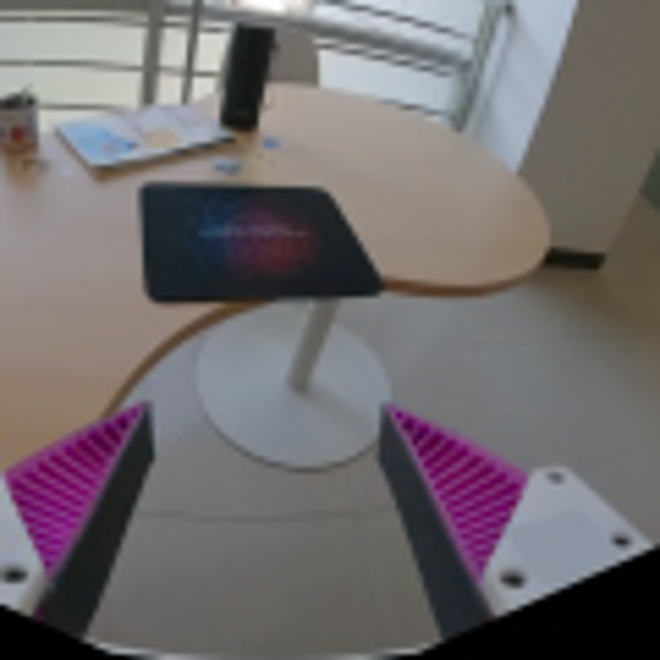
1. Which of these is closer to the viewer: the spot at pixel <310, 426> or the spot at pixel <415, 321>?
spot at pixel <310, 426>
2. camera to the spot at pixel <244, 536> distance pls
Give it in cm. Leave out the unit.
106.7
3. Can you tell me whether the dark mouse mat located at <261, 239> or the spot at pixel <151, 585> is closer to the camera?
dark mouse mat located at <261, 239>
